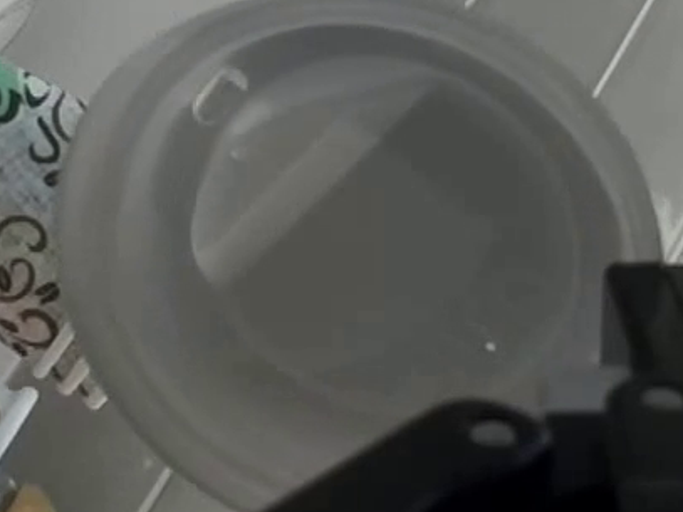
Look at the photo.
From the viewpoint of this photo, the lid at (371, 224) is 198 millimeters away.
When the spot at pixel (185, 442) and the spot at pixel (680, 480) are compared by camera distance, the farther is the spot at pixel (185, 442).
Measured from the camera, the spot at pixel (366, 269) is 197 millimeters away.
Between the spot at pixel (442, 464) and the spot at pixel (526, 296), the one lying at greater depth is the spot at pixel (526, 296).
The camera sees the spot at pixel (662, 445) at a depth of 116 millimeters.
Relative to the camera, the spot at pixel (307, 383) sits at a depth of 192 millimeters.
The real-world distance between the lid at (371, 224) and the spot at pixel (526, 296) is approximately 27 millimeters.
